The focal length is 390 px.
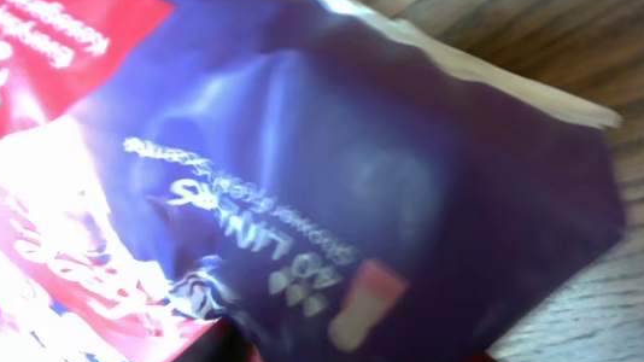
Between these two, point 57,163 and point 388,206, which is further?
point 57,163

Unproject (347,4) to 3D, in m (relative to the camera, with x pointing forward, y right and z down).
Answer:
(0.097, 0.007, -0.044)

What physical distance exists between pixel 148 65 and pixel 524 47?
81 mm

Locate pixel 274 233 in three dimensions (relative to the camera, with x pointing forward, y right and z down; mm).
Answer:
(69, -8, 9)

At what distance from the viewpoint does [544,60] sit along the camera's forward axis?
0.087m

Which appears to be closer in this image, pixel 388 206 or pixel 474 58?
pixel 388 206

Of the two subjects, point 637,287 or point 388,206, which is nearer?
point 388,206

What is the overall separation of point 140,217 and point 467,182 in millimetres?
64

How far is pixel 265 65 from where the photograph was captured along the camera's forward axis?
7.2 centimetres

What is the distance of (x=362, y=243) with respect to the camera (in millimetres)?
66

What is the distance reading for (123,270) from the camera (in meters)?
0.087

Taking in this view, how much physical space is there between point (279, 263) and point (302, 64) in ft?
0.118

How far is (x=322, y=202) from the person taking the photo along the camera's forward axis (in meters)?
0.068

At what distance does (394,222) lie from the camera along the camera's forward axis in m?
0.066

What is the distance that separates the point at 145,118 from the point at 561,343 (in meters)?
0.123

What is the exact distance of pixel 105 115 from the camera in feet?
0.263

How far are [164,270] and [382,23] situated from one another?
0.076 m

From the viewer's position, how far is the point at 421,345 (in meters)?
0.066

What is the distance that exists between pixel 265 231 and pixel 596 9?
0.082 m

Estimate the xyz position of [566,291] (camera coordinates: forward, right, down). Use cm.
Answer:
(10.3, 6.6, 3.0)

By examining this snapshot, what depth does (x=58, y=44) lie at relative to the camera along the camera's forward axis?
0.279 ft
